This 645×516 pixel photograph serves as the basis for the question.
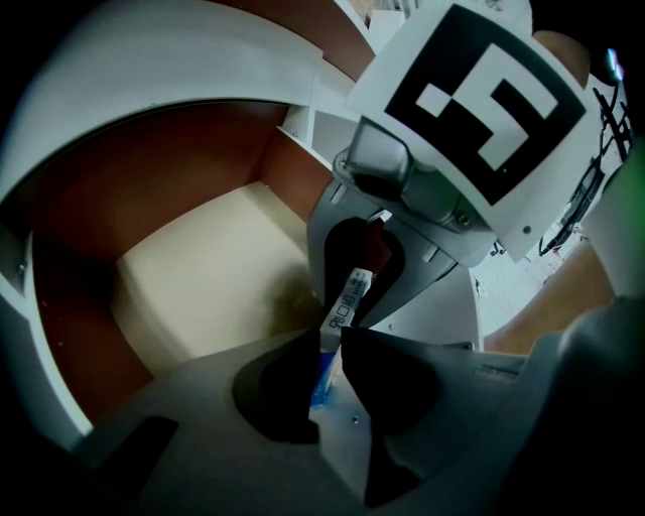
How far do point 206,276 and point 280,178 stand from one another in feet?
0.567

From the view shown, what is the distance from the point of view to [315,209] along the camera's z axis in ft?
0.397

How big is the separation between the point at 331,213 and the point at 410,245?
6.5 cm

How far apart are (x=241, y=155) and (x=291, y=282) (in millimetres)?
182

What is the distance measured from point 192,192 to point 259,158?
0.351 ft

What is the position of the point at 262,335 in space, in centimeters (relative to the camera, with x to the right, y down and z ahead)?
(-7.0, 8.5, 14.6)

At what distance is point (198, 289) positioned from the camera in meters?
0.130

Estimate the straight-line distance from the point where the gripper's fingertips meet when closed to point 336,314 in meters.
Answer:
0.013

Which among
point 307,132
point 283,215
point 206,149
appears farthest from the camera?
point 283,215

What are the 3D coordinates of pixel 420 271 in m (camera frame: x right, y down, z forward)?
(0.070, 0.012, 0.104)

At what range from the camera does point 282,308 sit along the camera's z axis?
17.1cm

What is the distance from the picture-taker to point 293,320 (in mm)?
171

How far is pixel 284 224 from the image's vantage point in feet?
0.744

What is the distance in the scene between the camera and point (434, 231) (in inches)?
3.61

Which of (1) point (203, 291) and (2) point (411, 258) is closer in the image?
(2) point (411, 258)

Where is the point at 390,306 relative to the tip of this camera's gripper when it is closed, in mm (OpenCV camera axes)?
(45, -10, 10)

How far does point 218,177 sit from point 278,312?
0.618 feet

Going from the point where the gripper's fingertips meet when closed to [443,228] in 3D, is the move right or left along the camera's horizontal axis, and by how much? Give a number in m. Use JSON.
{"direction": "right", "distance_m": 0.070}

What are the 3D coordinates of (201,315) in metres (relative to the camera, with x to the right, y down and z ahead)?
(-0.127, 0.060, 0.122)

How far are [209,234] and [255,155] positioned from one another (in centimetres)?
12.7

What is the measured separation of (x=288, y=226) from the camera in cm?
22.9

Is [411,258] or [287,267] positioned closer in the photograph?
[411,258]

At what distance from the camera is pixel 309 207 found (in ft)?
0.740

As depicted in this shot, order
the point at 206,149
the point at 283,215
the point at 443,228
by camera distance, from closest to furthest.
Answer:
the point at 443,228 < the point at 206,149 < the point at 283,215

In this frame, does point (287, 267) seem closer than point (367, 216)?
No

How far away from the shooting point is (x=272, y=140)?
181mm

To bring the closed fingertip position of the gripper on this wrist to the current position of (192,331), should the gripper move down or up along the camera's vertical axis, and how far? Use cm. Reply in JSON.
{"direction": "down", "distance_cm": 2.0}
